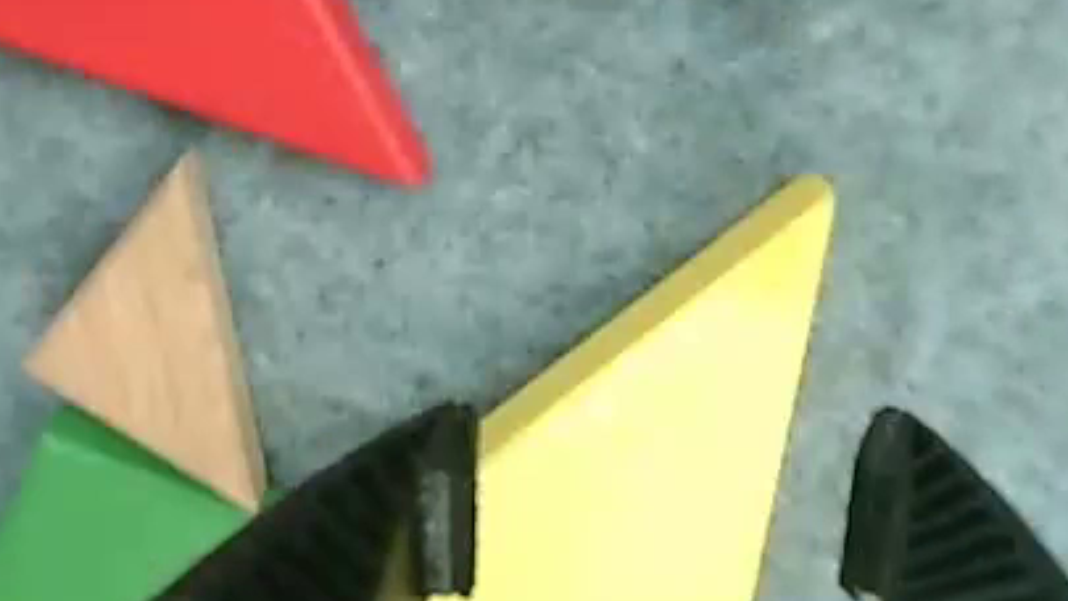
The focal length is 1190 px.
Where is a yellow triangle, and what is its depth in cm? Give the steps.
Pixel: (628, 467)
Edge pixels: (514, 397), (782, 454)
Size in pixels = √((782 - 514)² + (454 - 397)²) = 274 px
Physical size ≈ 3.4 cm
Depth = focal length × physical size / size in pixels = 1190 × 3.4 / 274 = 14.8 cm
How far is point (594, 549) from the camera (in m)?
0.15
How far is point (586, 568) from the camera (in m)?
0.15
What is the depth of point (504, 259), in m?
0.14
